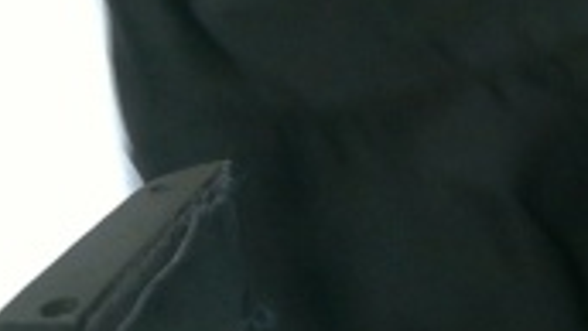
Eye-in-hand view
1. Where along the depth axis is the spot at [18, 213], counting from the camera? Round it. Use a full sentence.
The camera is separated from the spot at [18, 213] by 0.19 m.
2. How far is the spot at [333, 209] from me, looking through this camera? Round it. Use a full sentence.
The camera depth at the spot at [333, 209] is 0.18 m.
3. How far would I have to move to get from the spot at [408, 168] to the spot at [405, 261] in a straight line? Round it. Use a full sentence.
Taking depth into account, the spot at [408, 168] and the spot at [405, 261] are 0.03 m apart.
